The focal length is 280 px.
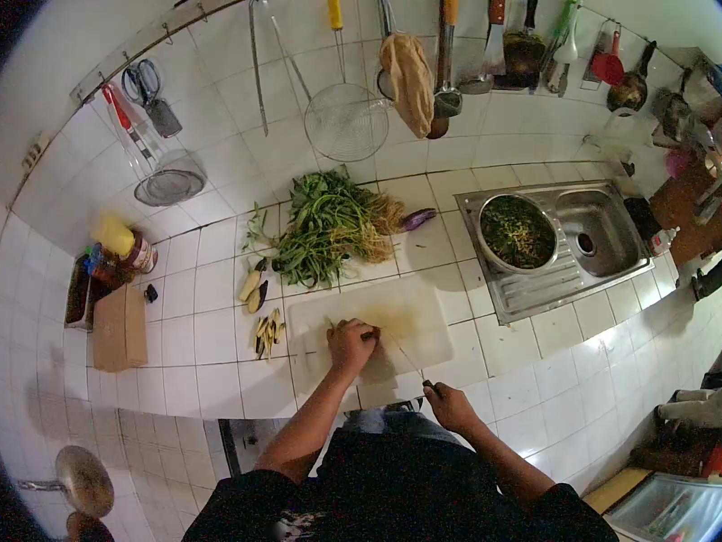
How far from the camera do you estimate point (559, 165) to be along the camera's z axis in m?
0.713

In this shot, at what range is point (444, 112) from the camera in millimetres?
553

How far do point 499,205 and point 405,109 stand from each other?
41.7 centimetres

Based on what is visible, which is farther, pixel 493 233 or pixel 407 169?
pixel 407 169

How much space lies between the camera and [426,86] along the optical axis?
1.356ft

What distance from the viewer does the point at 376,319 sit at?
666 millimetres

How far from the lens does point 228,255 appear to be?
0.783 m

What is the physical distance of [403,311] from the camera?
2.190ft

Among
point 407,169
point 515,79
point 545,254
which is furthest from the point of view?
point 407,169

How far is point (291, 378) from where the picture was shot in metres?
0.637

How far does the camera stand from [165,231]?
2.751ft

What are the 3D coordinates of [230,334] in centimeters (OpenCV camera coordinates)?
(-35.9, 17.3, 69.1)

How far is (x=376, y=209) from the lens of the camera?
710 millimetres

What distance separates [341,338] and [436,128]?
0.545 m

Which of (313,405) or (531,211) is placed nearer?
(313,405)

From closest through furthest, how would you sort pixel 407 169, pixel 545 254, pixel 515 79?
pixel 515 79, pixel 545 254, pixel 407 169

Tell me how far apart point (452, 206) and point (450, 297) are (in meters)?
0.270

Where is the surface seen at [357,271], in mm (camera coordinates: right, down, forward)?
(-9, 1, 709)

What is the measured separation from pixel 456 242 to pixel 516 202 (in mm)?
219

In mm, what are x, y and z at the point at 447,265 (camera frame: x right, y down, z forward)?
(222, -13, 697)

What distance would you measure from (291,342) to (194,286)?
1.257ft

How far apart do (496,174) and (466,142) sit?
0.157 metres

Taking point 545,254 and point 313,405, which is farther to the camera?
point 545,254
